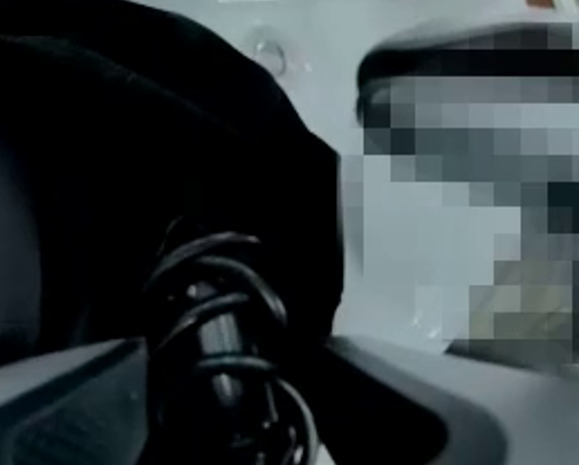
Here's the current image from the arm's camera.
### The surface at (393, 133) and the surface at (494, 12): which of them is farther from the lens? Use a full sentence.
Of the pair the surface at (393, 133) and the surface at (494, 12), the one farther out is the surface at (494, 12).

### Seen from the camera, which is farther off, the surface at (396, 90) or the surface at (348, 57)? Use a full sentence.
Of the pair the surface at (396, 90) and the surface at (348, 57), the one farther out is the surface at (348, 57).

### Depth of the surface at (434, 1) from the viewer? Use a full sentence.
The depth of the surface at (434, 1) is 31.6 cm.

### The surface at (393, 133) and the surface at (396, 90): distance? Use a full sentence.
distance from the surface at (393, 133) to the surface at (396, 90) is roughly 1.5 cm

### How far is the surface at (348, 57) to the surface at (434, 1)? Use a full sentence.
As the crow flies, the surface at (348, 57) to the surface at (434, 1) is 13.4 cm.

